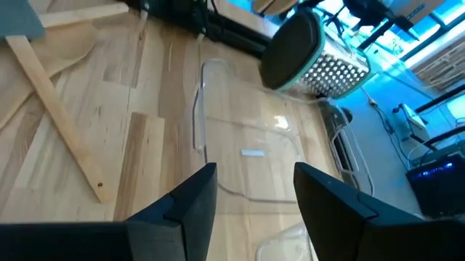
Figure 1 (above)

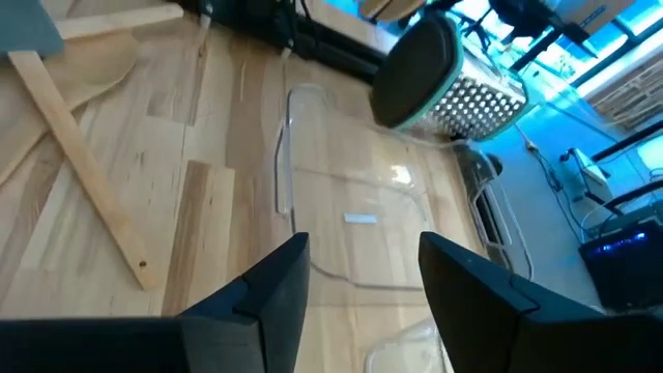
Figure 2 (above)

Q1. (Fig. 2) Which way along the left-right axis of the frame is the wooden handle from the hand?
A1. left

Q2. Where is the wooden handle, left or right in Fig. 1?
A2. left

